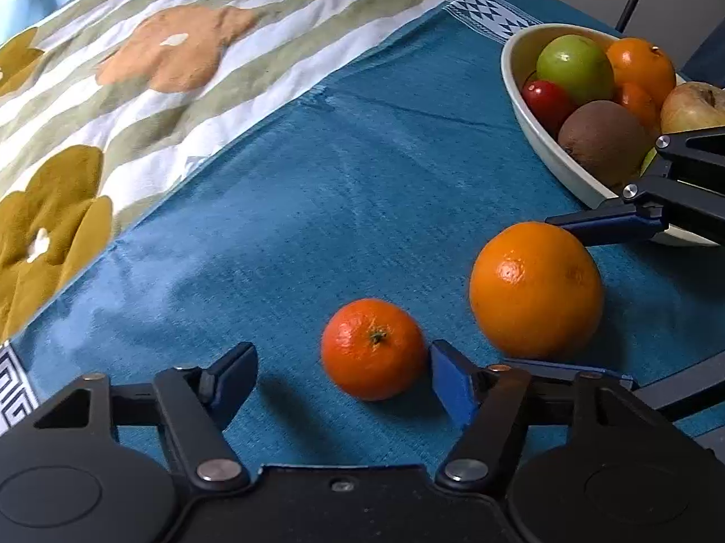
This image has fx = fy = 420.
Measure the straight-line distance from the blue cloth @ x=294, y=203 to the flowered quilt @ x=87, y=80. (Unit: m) 0.606 meters
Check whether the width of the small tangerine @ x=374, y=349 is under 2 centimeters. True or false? false
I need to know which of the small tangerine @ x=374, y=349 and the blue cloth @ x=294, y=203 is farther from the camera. the blue cloth
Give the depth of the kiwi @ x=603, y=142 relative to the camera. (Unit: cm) 18.4 centimeters
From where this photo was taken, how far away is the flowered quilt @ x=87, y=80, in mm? 565 millimeters
